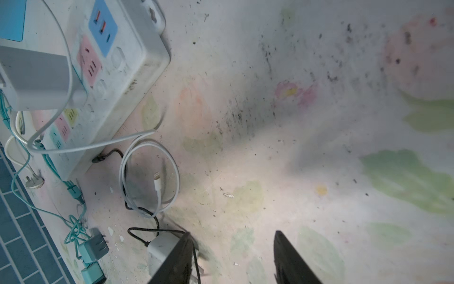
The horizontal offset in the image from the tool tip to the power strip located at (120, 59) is 3.8 in left.
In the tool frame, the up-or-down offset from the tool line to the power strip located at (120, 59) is 3.5 in up.
